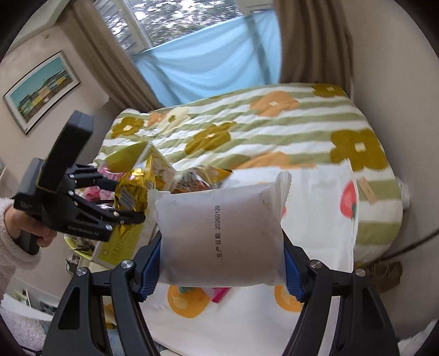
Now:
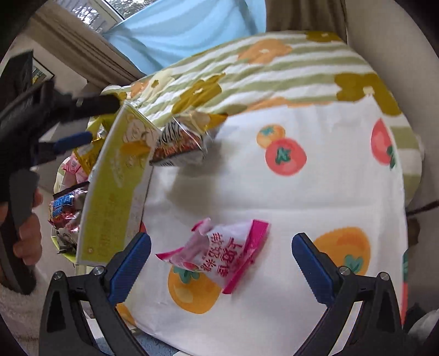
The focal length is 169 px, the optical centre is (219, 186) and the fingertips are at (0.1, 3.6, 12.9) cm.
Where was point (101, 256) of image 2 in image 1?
[113, 260]
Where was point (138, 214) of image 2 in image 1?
[148, 234]
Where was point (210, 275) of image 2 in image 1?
[204, 288]
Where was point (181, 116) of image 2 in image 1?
[198, 168]
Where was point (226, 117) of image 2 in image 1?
[231, 172]
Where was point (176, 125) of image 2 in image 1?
[193, 175]
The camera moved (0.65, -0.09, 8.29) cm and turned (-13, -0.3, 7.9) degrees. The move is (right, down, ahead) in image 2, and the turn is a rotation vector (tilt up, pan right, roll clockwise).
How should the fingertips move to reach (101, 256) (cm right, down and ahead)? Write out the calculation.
In image 1: (113, 260)
Lens distortion: too large to triangulate
Estimated depth ≈ 19.3 cm
Right of the camera ≈ -17.9 cm
Down from the camera ≈ 10.6 cm
Offset = (right, down, depth) - fingertips = (-17.9, 10.6, 19.3) - (0.1, 3.6, 12.9) = (-18.0, 7.0, 6.4) cm
Would closing now pinch that exact spot? no
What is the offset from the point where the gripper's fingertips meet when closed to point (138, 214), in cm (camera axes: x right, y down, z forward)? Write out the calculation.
In image 1: (148, 234)
Lens distortion: too large to triangulate
Estimated depth ≈ 27.9 cm
Right of the camera ≈ -14.6 cm
Down from the camera ≈ 5.0 cm
Offset = (right, down, depth) - fingertips = (-14.6, 5.0, 27.9) - (0.1, 3.6, 12.9) = (-14.7, 1.4, 15.0) cm
Would closing now pinch that exact spot? no
